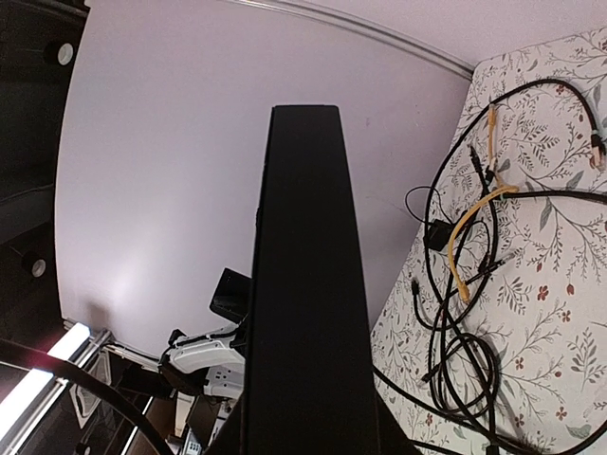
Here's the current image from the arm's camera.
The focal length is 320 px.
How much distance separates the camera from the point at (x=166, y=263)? around 777 millimeters
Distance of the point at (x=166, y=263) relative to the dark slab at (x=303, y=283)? around 794 millimeters
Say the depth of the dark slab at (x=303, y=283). around 71 millimeters
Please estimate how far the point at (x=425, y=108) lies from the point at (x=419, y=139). around 72 millimeters
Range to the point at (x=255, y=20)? around 587 millimeters
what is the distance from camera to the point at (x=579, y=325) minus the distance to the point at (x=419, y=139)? around -455 millimeters
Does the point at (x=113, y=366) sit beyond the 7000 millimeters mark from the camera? no
